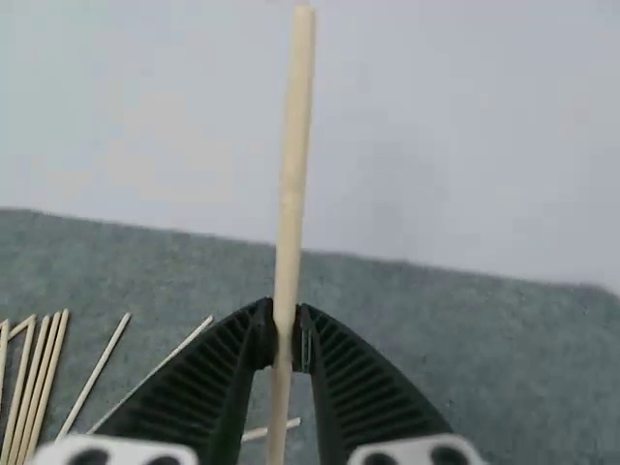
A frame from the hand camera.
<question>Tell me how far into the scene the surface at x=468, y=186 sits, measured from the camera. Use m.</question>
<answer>0.526</answer>
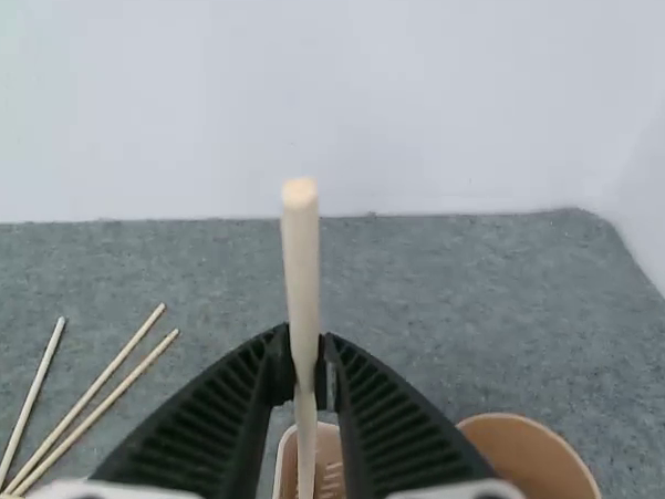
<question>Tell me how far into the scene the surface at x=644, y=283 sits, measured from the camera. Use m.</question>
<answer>0.524</answer>
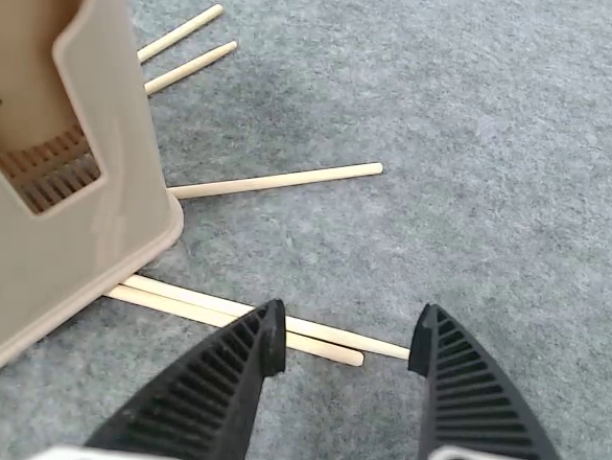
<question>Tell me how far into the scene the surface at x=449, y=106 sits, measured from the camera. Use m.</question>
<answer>0.267</answer>
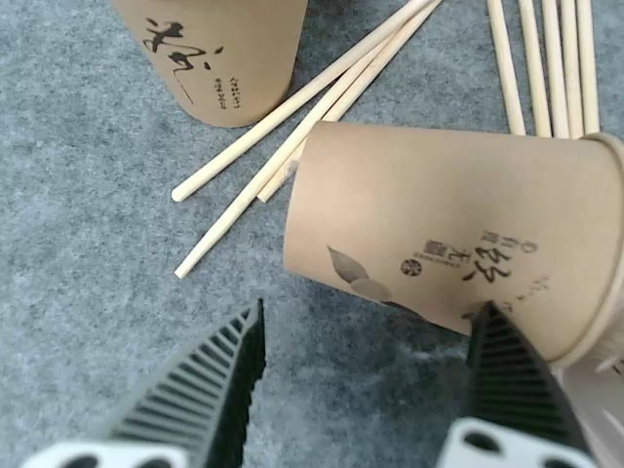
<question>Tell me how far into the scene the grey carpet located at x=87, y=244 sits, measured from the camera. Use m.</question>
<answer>0.163</answer>
